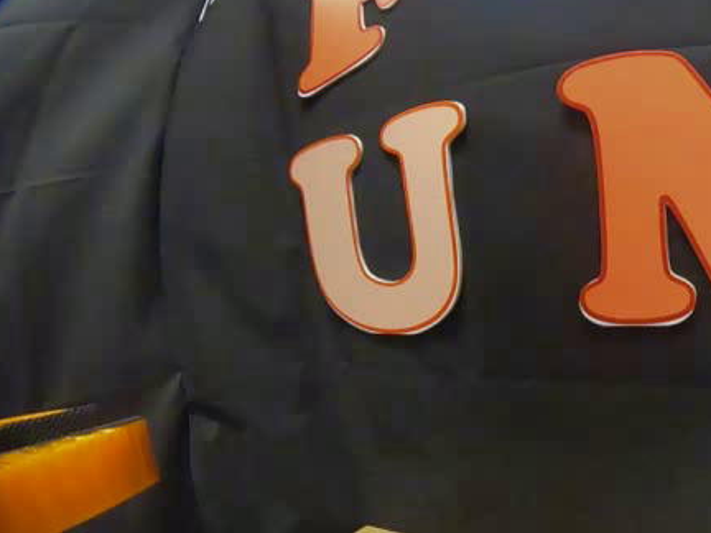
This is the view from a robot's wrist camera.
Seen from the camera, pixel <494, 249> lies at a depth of 547 mm.
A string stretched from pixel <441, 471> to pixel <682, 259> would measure 479 mm.
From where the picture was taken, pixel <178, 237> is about 798 mm away.
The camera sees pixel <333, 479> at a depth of 852 mm.
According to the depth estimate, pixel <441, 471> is 691 mm from the camera.
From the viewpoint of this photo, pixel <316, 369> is 822 mm away.
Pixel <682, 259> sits 406 mm from the camera.
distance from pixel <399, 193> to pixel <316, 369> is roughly 351 mm
